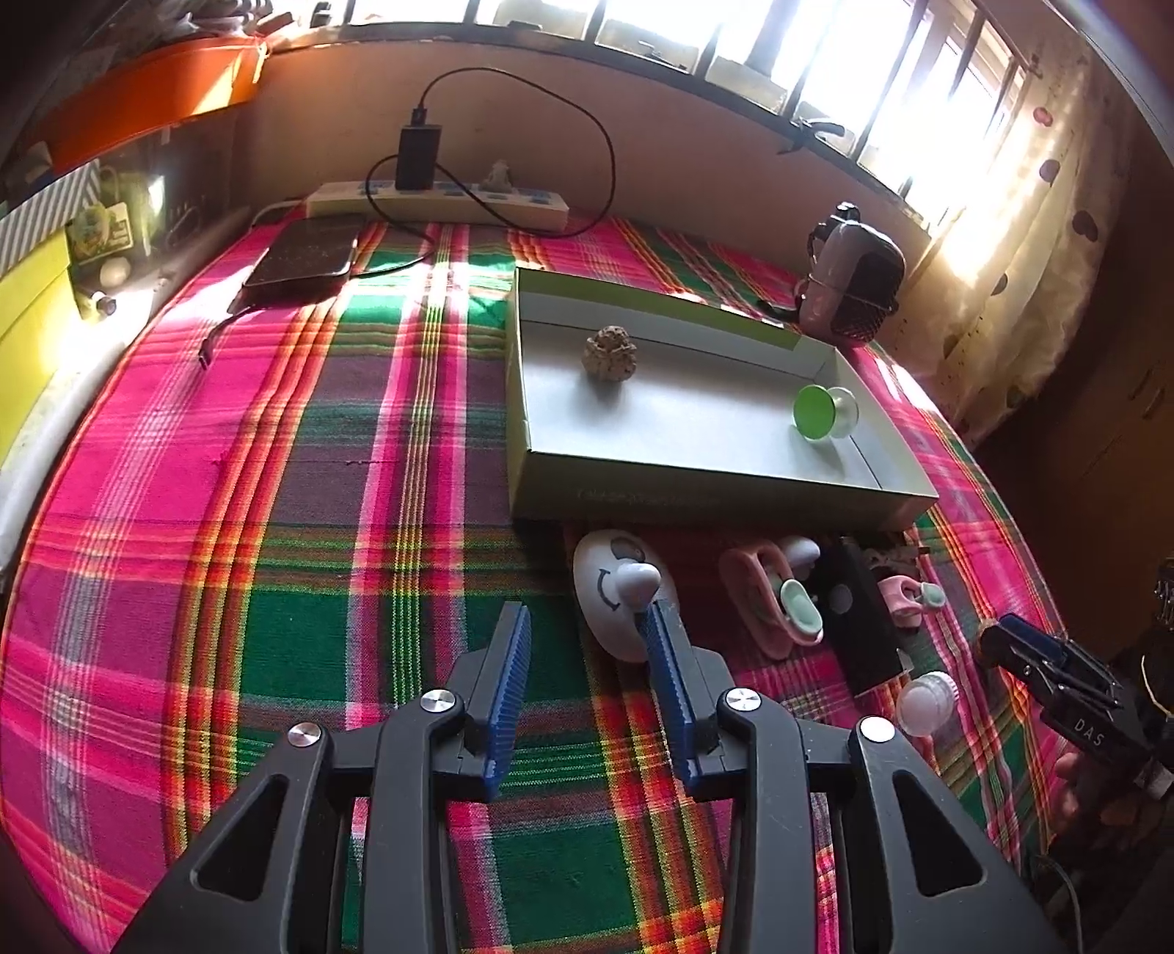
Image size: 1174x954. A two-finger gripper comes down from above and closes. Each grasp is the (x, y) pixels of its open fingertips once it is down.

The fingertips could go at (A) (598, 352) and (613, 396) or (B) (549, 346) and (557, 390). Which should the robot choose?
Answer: A

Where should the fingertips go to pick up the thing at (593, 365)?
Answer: [[564, 387], [641, 363]]

